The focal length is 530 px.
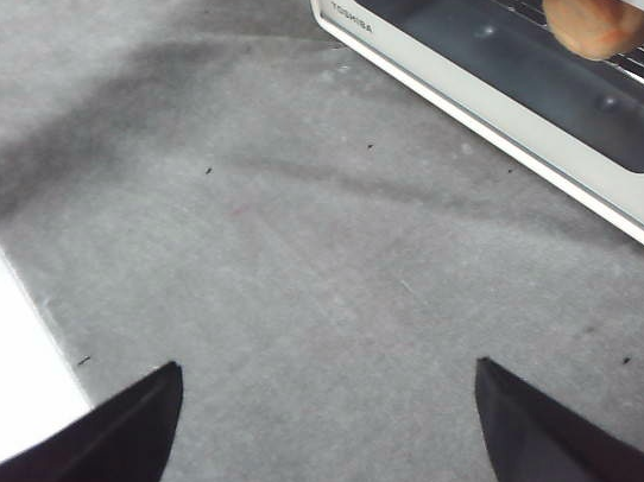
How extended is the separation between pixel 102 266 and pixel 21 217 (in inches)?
3.54

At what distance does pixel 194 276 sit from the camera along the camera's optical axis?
0.373 metres

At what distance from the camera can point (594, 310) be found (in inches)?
12.43

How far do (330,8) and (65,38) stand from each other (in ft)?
0.876

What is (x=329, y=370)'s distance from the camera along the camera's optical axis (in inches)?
12.85

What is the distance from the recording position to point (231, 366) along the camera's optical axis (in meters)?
0.339

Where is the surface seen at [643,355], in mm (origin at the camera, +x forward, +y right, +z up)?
(300, 181, -65)

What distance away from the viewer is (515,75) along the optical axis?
0.371 meters

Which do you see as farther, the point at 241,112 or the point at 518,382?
the point at 241,112

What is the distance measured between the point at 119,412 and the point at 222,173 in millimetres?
326

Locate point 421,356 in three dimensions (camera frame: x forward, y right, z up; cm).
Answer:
(32.1, 6.0, -7.0)

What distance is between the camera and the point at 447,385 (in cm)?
31.1

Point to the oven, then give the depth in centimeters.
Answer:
(509,121), 33.2 centimeters

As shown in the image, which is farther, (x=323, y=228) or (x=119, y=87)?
(x=119, y=87)

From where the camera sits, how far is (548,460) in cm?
8.8

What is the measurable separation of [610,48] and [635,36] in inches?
0.47

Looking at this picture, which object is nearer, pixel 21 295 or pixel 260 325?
pixel 260 325

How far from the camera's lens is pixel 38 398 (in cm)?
35.0
